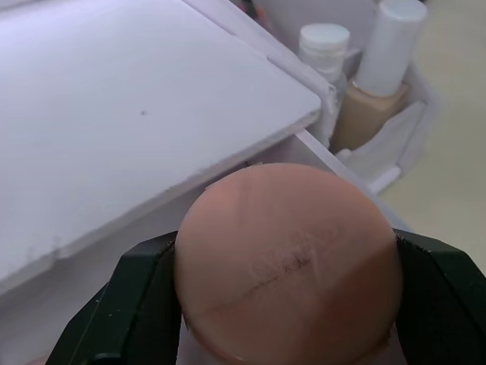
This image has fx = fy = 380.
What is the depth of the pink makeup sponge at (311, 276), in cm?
8.4
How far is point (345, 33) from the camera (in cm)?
18.0
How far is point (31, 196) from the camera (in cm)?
10.6
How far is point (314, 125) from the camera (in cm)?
14.7
